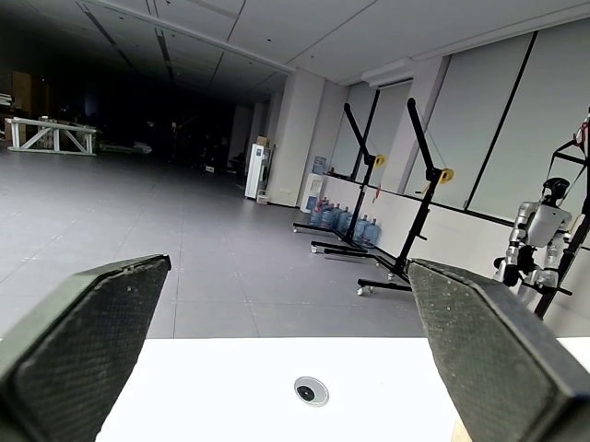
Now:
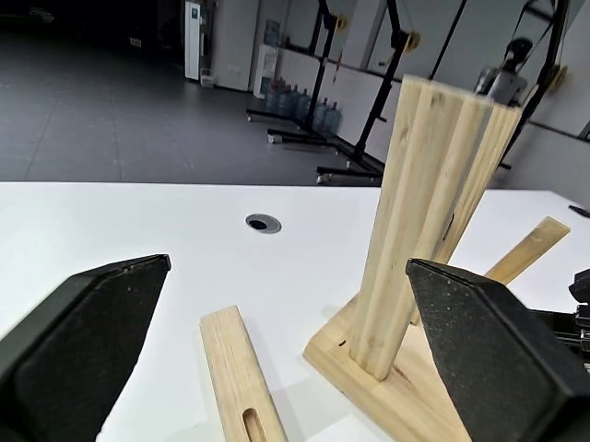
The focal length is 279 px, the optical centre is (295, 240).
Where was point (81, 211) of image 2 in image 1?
[153, 374]
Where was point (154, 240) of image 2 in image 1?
[210, 415]
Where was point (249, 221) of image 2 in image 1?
[297, 387]
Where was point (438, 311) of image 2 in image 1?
on the gripper
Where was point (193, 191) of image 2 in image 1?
[248, 347]
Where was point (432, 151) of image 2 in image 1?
out of view
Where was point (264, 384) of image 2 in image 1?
out of view
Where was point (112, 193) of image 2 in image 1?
[180, 352]
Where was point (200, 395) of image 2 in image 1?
out of view
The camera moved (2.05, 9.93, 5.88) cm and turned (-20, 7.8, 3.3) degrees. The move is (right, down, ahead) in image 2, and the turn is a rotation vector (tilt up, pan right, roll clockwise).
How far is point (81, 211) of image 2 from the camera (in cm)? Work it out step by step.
In image 1: (153, 374)
Lens distortion: small
With the camera's turn undone = (153, 374) rotated by (20, -7.8, -3.3) degrees = (125, 282)
Parallax in y = 282 - 211 = 71 px
Pixels from centre = 282 - 240 = 42 px
Depth = (focal length × move down - pixels from centre × move ahead) / parallax = (279 × 9.93 - 42 × 5.88) / 71 = (2770.47 - 246.96) / 71 = 2523.51 / 71 = 35.5 cm
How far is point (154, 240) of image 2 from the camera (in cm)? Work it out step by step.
In image 1: (210, 415)
Lens distortion: small
With the camera's turn undone = (210, 415) rotated by (20, -7.8, -3.3) degrees = (188, 309)
Parallax in y = 309 - 240 = 69 px
Pixels from centre = 309 - 240 = 69 px
Depth = (focal length × move down - pixels from centre × move ahead) / parallax = (279 × 9.93 - 69 × 5.88) / 69 = (2770.47 - 405.72) / 69 = 2364.75 / 69 = 34.3 cm
